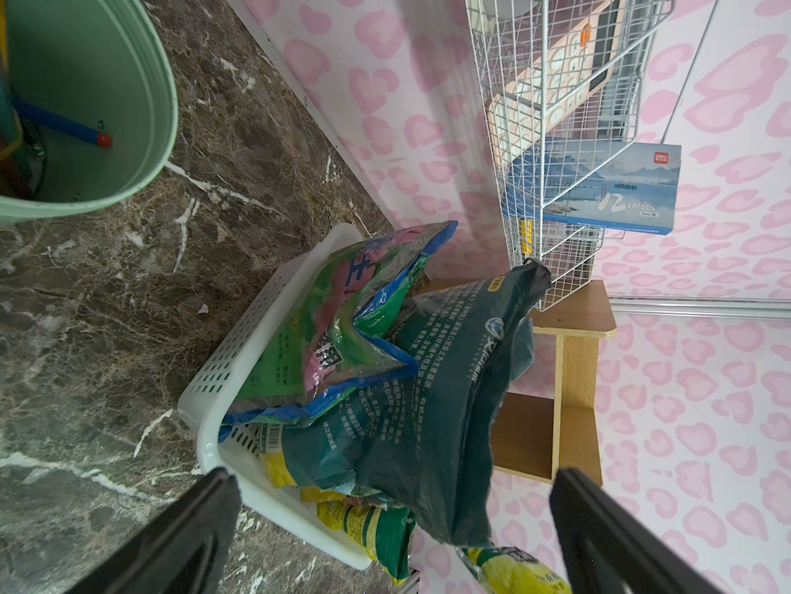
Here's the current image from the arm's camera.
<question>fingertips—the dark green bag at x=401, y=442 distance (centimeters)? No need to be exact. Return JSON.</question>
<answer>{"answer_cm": 16}</answer>
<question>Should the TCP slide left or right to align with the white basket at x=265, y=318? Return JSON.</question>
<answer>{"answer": "left"}</answer>
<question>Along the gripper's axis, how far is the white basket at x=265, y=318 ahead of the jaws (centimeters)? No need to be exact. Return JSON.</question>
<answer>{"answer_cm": 17}</answer>
